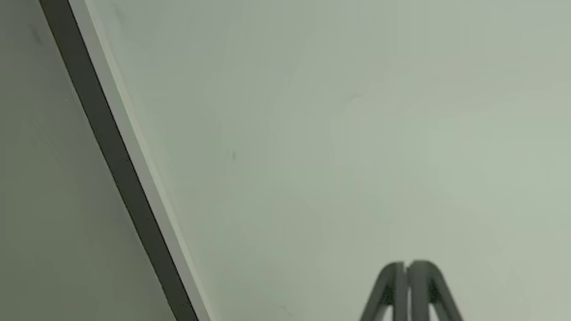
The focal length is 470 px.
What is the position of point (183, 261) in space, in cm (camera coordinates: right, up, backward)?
(-16.9, -17.2, -83.5)

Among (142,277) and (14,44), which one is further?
(142,277)

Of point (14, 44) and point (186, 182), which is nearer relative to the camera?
point (14, 44)

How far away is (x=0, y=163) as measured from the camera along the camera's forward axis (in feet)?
2.06

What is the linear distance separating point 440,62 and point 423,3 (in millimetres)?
72

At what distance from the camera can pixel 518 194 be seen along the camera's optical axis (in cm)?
63.1

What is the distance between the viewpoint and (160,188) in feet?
2.60

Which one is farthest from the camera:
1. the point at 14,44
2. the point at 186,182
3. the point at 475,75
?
the point at 186,182

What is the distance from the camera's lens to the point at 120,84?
73.6 centimetres

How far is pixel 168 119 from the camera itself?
741mm

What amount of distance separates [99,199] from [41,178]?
0.343ft

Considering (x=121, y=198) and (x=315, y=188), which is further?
(x=121, y=198)

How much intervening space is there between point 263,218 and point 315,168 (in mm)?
128

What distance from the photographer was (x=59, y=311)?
2.208ft

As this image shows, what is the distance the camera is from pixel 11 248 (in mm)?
623

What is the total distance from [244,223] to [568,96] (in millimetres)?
513

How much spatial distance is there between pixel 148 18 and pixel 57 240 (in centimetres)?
31.2

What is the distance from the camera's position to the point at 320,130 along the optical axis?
0.68 meters

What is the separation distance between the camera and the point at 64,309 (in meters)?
0.68

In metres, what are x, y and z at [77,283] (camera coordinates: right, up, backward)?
(-0.283, -0.173, -0.710)

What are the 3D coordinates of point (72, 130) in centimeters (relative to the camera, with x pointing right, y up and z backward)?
(-28.6, 3.7, -74.3)

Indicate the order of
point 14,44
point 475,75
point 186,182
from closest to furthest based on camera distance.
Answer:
point 475,75
point 14,44
point 186,182

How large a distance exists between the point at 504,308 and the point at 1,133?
74.0 cm
